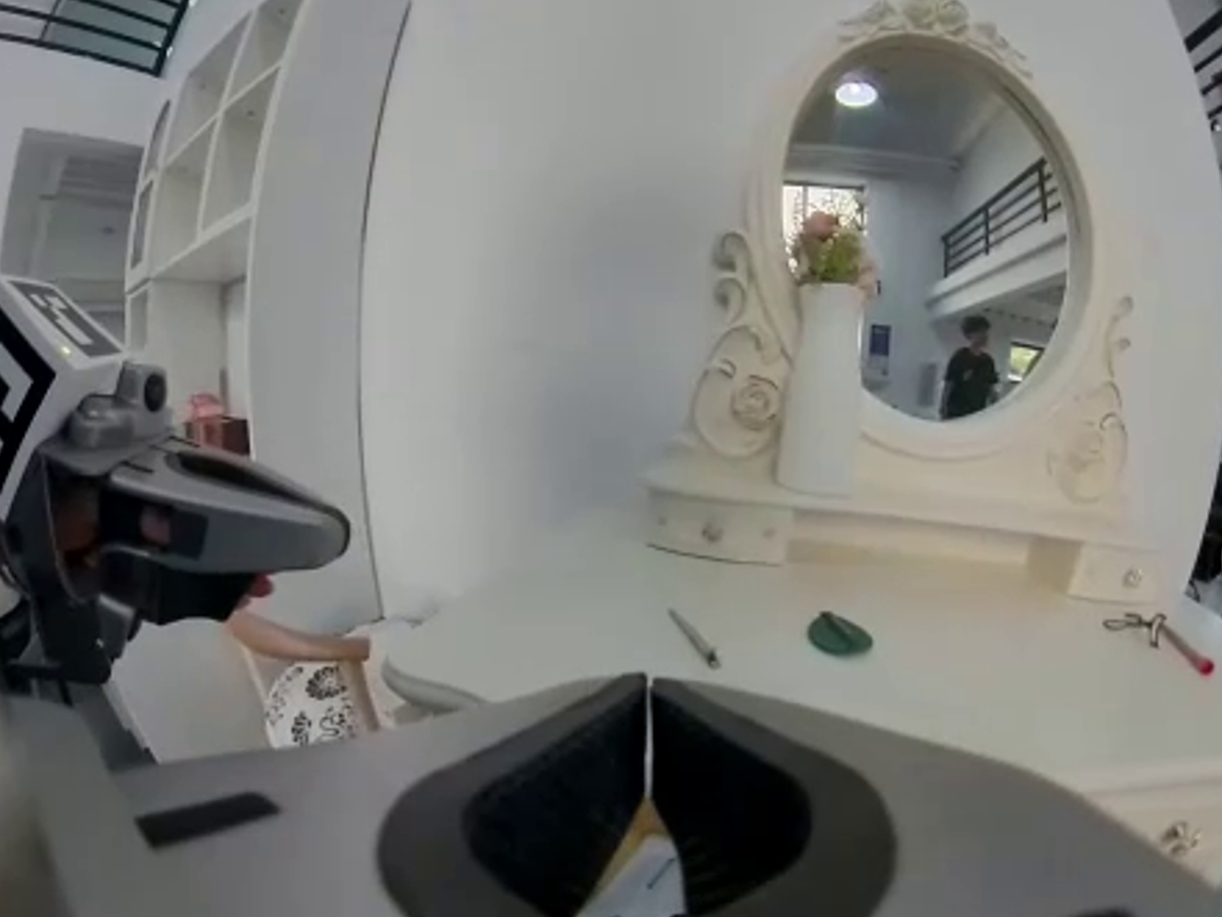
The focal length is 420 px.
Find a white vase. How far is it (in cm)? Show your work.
Location: (823, 409)
Endpoints: (789, 383), (858, 392)
Size in the image = sqrt((858 - 789)**2 + (392 - 383)**2) = 70 px
Physical size ~ 7.9 cm
Distance from the camera = focal length * physical size / size in the image = 420 * 7.9 / 70 = 47.4 cm
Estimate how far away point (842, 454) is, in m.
0.457
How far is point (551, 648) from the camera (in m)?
0.311
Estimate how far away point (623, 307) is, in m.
0.609
